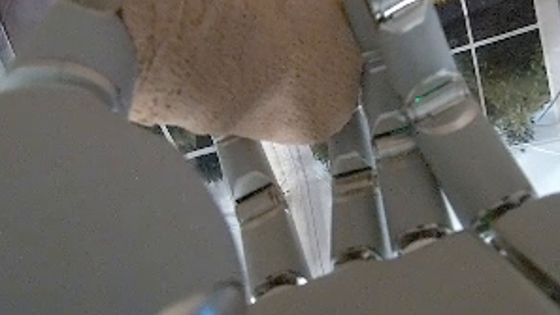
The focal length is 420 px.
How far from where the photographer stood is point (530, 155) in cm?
51.7

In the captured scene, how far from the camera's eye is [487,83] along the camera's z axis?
1.730ft

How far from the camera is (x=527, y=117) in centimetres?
51.1

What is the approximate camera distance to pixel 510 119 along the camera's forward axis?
520 mm

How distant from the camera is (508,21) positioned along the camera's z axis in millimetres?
503

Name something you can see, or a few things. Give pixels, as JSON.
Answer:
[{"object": "tan arm wrap", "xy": [247, 17]}]

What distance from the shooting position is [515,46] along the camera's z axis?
0.503 meters

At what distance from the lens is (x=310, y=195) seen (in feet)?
2.310

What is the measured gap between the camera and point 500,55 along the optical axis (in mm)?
514
